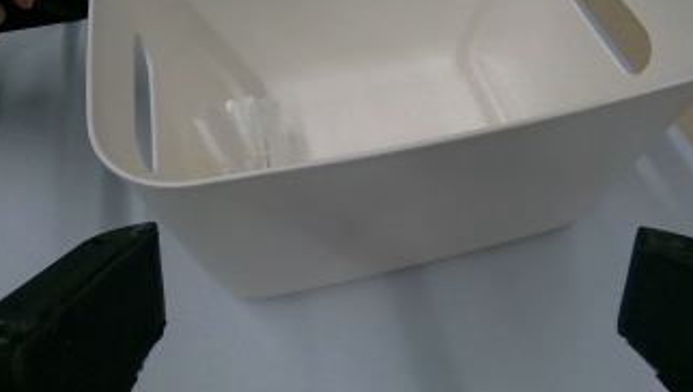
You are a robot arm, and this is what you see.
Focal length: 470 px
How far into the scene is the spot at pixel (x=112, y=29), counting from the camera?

21.0 centimetres

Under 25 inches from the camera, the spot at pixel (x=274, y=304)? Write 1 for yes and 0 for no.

1

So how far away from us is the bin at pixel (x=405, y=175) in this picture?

17.3 centimetres

